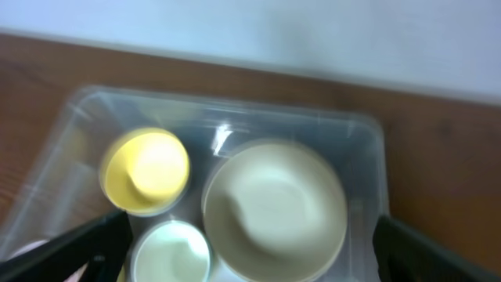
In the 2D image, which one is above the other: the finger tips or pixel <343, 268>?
The finger tips appear above pixel <343, 268> in the 2D image.
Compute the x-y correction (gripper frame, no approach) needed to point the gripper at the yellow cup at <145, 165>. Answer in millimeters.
The gripper should go 156 millimeters to the left and 122 millimeters down.
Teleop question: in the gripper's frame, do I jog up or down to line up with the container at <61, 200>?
For pointing at the container at <61, 200>, the required vertical shift in the end effector's frame is down.
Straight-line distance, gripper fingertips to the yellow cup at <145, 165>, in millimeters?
Around 325 millimeters, I'd say.
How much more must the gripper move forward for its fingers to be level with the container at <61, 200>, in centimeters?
Something like 17.4 centimeters.
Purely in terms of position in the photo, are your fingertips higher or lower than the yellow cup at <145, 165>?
In the photo, the fingertips appear lower than the yellow cup at <145, 165>.
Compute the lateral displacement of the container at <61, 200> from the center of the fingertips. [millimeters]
About 228 millimeters to the left, I think.
